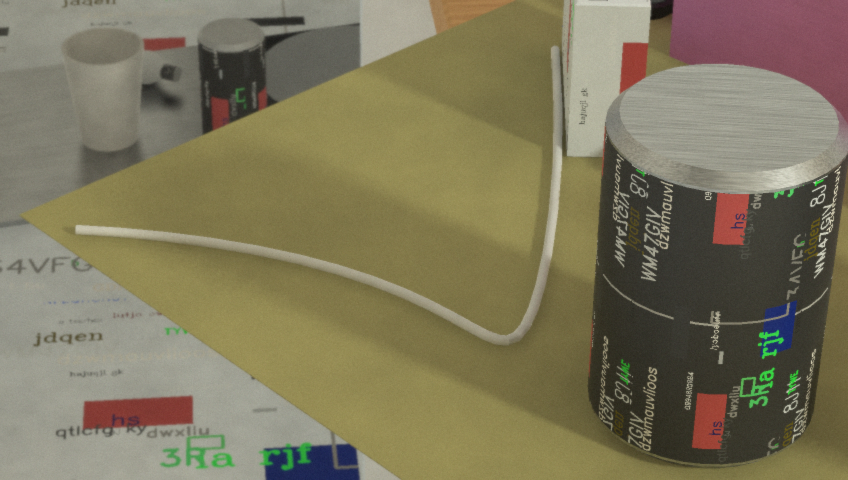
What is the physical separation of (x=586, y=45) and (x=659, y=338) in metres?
0.19

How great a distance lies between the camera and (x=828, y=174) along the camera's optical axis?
2.068 feet

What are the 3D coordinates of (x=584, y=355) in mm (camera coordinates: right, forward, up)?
(55, 732, -39)

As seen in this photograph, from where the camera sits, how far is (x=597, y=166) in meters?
0.84

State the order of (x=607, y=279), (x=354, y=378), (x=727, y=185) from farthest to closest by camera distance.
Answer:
(x=354, y=378) > (x=607, y=279) > (x=727, y=185)

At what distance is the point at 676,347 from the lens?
654 mm

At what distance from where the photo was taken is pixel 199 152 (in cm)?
84.2

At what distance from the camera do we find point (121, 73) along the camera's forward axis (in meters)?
2.10

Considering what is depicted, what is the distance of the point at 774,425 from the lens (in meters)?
0.67

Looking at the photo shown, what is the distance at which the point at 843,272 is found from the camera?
776 millimetres

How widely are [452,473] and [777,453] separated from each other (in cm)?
10.4

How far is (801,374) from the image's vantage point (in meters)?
0.67

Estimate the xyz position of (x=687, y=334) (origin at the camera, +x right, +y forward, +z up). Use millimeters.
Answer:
(80, 650, -29)

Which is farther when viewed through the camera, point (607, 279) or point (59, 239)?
point (59, 239)

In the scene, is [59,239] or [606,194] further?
[59,239]

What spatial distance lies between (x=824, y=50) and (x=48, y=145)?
141.6cm

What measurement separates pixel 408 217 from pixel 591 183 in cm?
7.5
